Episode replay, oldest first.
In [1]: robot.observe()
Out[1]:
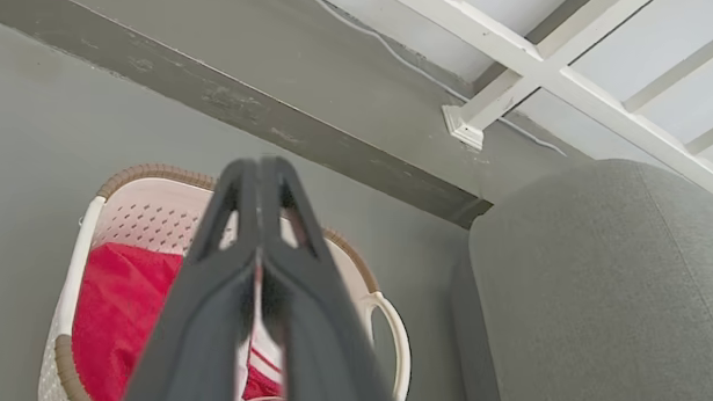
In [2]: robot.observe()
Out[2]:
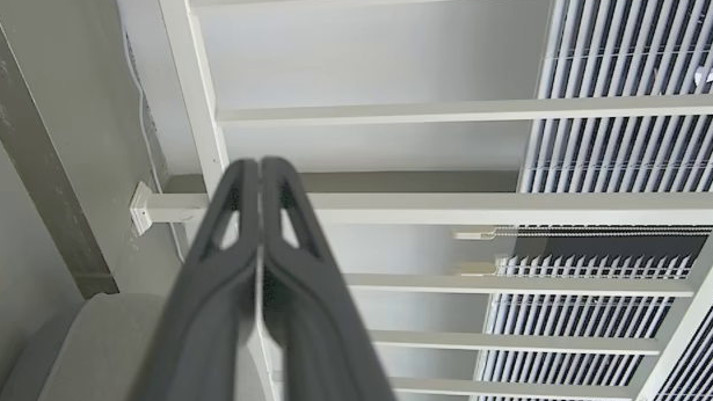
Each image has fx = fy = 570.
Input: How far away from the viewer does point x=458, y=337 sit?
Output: Estimated at 1.245 meters.
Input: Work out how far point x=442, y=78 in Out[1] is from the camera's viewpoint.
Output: 1.096 meters, roughly.
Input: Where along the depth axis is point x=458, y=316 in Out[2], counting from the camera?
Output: Roughly 1.350 meters from the viewpoint.
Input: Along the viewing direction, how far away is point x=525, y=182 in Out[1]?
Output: Approximately 1.065 meters.
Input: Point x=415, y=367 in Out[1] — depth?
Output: Approximately 0.731 meters.
